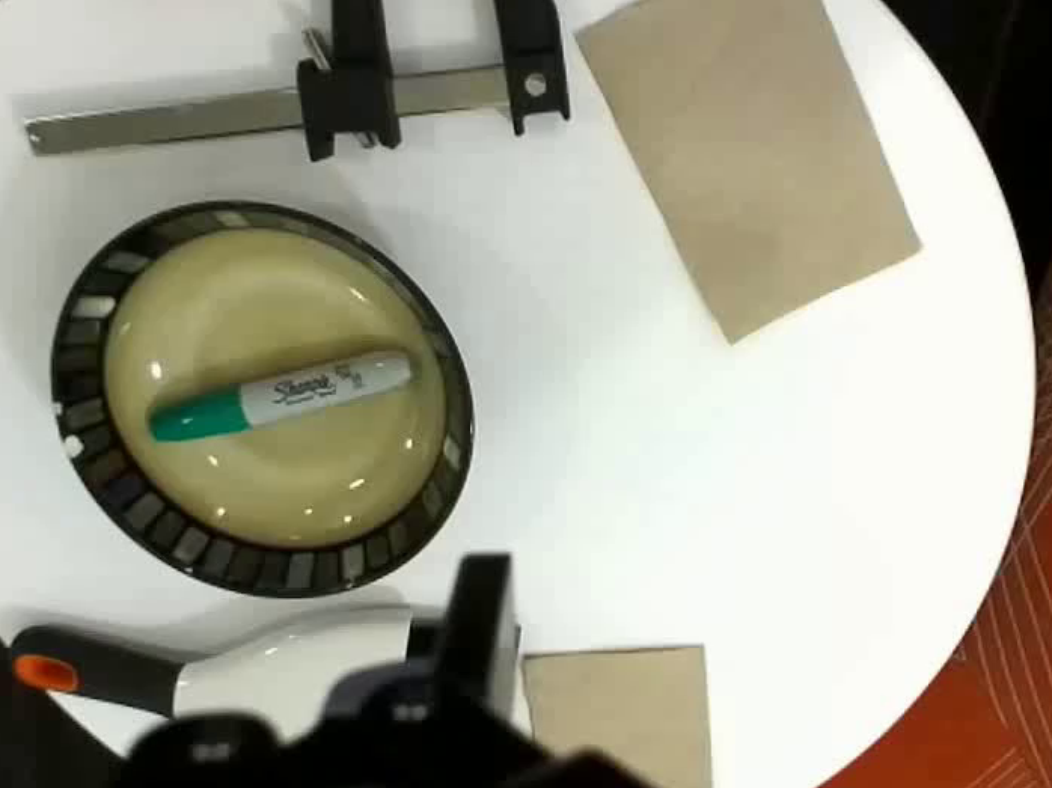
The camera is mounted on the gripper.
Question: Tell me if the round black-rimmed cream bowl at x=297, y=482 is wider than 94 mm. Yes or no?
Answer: yes

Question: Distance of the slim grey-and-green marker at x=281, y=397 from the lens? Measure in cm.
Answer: roughly 55.4 cm

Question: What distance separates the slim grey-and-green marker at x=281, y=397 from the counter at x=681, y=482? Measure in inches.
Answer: roughly 8.5 in

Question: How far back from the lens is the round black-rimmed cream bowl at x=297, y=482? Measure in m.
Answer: roughly 0.593 m

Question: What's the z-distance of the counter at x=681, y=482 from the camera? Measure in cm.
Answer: roughly 61.0 cm

